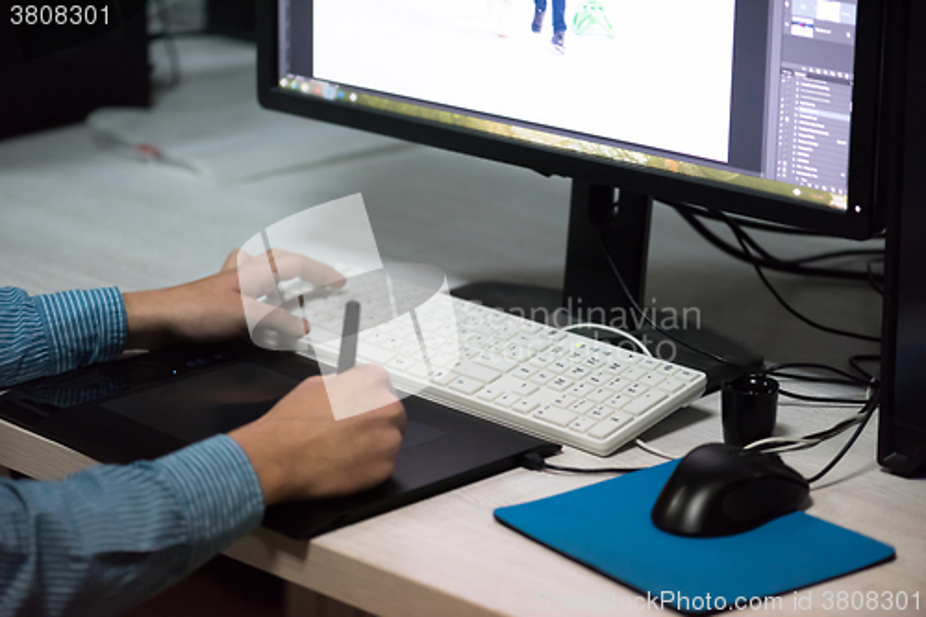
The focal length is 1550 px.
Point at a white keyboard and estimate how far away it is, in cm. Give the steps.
Pixel: (499, 364)
Opposite edges: (287, 304), (699, 397)
Span in the image = √((699 − 287)² + (397 − 304)²) = 422 px
True span ≈ 33.6 cm
Distance from the camera = focal length × true span ÷ span in the image = 1550 × 33.6 ÷ 422 = 123.4 cm
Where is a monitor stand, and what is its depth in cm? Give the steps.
Pixel: (602, 284)
Opposite edges: (469, 284), (758, 365)
Span in the image = √((758 − 469)² + (365 − 284)²) = 300 px
True span ≈ 28.0 cm
Distance from the camera = focal length × true span ÷ span in the image = 1550 × 28.0 ÷ 300 = 144.7 cm
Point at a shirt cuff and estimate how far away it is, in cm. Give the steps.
Pixel: (215, 493)
Opposite edges: (206, 440), (223, 547)
Span in the image = √((223 − 206)² + (547 − 440)²) = 108 px
True span ≈ 7.2 cm
Distance from the camera = focal length × true span ÷ span in the image = 1550 × 7.2 ÷ 108 = 103.3 cm
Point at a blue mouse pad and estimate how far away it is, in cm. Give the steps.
Pixel: (680, 558)
Opposite edges: (495, 514), (891, 558)
Span in the image = √((891 − 495)² + (558 − 514)²) = 398 px
True span ≈ 26.3 cm
Distance from the camera = focal length × true span ÷ span in the image = 1550 × 26.3 ÷ 398 = 102.4 cm
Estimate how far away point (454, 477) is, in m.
1.09
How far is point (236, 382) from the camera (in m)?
1.24
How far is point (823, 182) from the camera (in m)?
1.21
